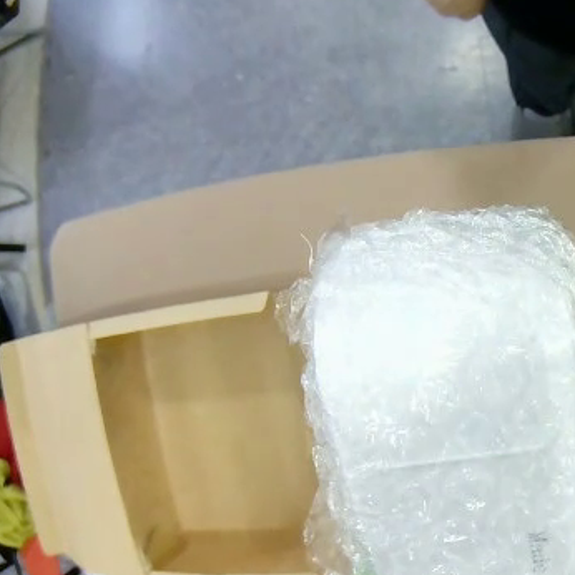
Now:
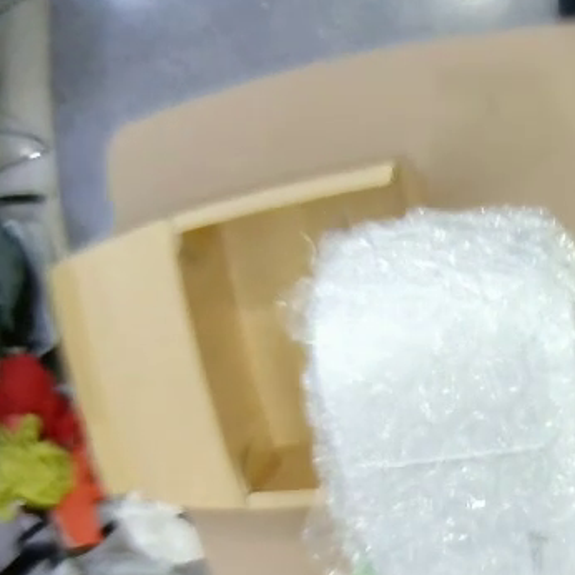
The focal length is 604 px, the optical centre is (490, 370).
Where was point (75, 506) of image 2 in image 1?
[38, 549]
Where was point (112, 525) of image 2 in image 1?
[73, 572]
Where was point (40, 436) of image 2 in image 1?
[6, 481]
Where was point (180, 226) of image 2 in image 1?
[94, 333]
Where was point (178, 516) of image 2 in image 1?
hidden
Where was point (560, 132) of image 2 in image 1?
hidden
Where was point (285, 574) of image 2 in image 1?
out of view
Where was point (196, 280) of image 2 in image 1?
[111, 378]
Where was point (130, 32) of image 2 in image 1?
[114, 94]
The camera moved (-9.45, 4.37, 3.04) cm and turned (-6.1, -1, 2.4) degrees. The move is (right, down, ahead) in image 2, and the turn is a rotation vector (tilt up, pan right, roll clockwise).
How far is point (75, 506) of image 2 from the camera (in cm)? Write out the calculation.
In image 1: (38, 549)
Lens distortion: too large to triangulate
Estimated depth: about 134.7 cm
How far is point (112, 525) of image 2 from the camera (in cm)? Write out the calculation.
In image 1: (73, 572)
Lens distortion: too large to triangulate
Estimated depth: about 158.6 cm
